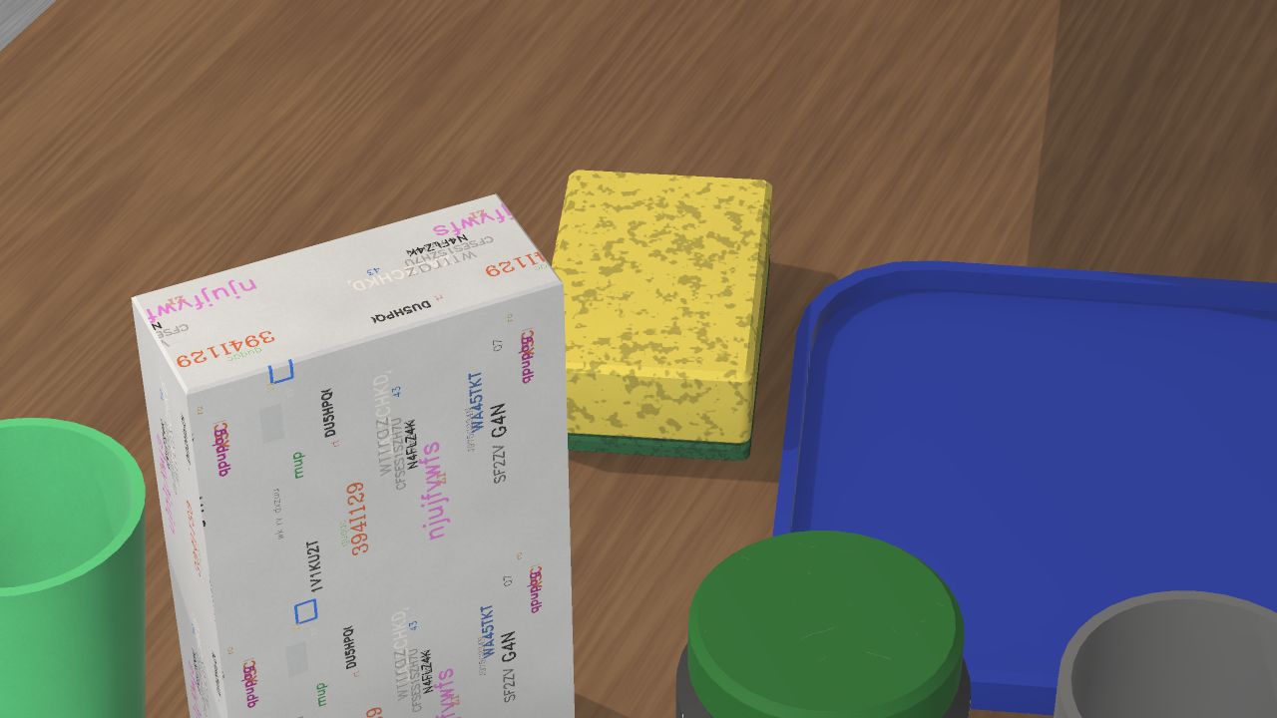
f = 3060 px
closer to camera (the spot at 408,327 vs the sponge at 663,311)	The spot at 408,327
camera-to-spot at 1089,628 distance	741 mm
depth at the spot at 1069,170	1018 mm
